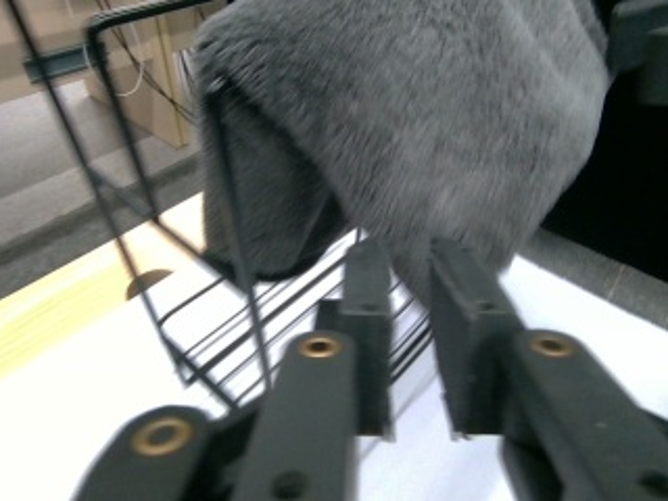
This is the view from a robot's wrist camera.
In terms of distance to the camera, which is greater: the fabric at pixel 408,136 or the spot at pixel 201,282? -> the spot at pixel 201,282
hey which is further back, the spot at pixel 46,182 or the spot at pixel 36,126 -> the spot at pixel 36,126
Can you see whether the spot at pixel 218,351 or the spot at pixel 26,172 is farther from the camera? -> the spot at pixel 26,172
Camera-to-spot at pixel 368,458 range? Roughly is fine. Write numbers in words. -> thirty centimetres
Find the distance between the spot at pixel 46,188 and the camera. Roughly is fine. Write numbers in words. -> one hundred forty-seven centimetres
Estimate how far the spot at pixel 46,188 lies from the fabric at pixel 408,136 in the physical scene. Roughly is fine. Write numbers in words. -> one hundred sixty-three centimetres
